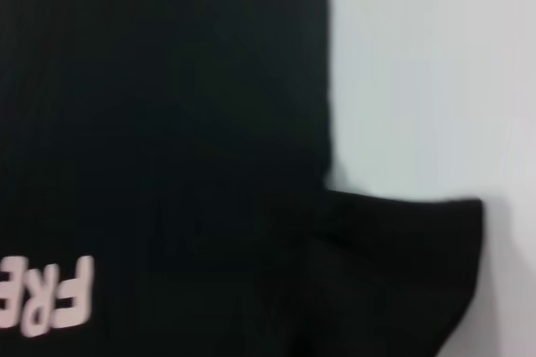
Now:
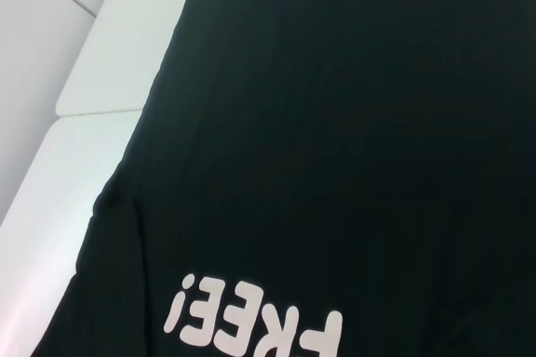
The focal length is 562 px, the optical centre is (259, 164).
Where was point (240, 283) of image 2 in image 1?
[5, 258]
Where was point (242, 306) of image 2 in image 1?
[8, 279]
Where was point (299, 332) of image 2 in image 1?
[56, 285]
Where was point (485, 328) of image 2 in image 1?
[194, 228]
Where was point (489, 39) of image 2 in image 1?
out of view
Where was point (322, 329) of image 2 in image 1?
[74, 276]
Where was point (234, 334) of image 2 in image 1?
[3, 307]
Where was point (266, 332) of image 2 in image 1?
[30, 295]
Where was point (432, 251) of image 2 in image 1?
[154, 176]
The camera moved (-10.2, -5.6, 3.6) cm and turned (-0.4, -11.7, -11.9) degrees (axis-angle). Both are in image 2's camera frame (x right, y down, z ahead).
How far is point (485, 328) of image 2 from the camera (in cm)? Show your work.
In image 1: (194, 228)
Lens distortion: small
With the camera's turn undone = (194, 228) rotated by (0.4, 11.7, 11.9) degrees = (297, 221)
Shift in x = 297 - 485 = -188 px
Pixels from centre = 297 - 259 = 38 px
Depth = (focal length * move right - pixels from centre * move ahead) / shift = (562 * (-10.2) - 38 * 3.6) / (-188) = (-5732.4 - 136.8) / (-188) = -5869.2 / (-188) = 31.2 cm
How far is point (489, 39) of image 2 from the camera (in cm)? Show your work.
In image 1: out of view, so can't triangulate
Estimated depth ≈ 40.4 cm
